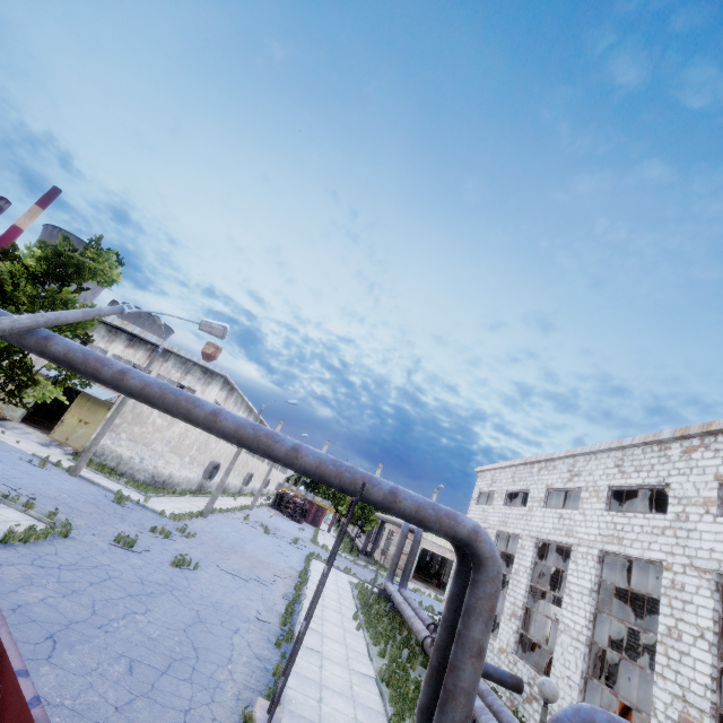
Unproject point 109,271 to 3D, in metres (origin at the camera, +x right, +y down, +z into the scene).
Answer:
(-10.36, -3.69, 14.84)

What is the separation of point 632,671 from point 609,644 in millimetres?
1934

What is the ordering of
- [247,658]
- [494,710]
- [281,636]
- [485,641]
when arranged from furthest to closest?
[281,636] → [494,710] → [247,658] → [485,641]

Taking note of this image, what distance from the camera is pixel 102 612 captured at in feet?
29.5

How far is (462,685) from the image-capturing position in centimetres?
640

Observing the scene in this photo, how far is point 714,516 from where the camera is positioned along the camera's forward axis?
10.5 metres

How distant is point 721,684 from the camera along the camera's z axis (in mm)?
8906

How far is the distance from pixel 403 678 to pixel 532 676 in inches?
245

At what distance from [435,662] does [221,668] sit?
17.7 ft

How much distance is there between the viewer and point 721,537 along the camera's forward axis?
10.1m

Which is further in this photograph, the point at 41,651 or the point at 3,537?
the point at 3,537

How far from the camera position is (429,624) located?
58.5ft

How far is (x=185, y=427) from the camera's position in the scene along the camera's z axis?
28453mm

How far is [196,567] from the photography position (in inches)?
582

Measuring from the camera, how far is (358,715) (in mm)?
9562

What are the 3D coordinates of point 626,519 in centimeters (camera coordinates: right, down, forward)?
(983, 585, 1341)

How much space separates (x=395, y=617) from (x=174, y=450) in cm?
1947

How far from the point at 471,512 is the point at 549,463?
962cm

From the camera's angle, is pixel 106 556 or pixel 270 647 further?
pixel 106 556

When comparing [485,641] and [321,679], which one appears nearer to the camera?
[485,641]

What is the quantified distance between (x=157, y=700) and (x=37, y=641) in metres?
2.66

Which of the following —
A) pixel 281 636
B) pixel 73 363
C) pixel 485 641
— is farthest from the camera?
pixel 281 636

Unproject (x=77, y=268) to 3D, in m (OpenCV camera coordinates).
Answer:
(-10.87, -3.57, 13.84)
